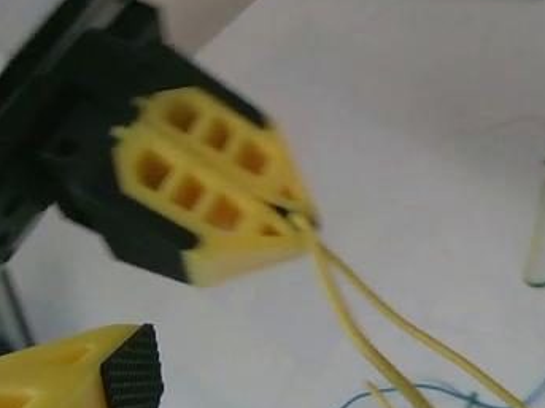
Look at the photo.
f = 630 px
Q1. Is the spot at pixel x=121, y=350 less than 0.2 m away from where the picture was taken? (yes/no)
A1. yes

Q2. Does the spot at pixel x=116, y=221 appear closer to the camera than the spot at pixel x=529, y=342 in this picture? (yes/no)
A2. yes

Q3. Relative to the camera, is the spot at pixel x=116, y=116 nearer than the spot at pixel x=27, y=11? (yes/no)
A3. no

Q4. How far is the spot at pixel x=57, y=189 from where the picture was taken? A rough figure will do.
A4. approx. 0.19 m

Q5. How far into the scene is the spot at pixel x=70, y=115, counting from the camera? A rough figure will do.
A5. approx. 0.18 m

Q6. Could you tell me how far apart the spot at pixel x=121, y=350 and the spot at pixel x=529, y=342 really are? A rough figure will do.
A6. approx. 0.33 m

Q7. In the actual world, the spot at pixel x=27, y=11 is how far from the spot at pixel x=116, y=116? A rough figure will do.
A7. approx. 0.06 m

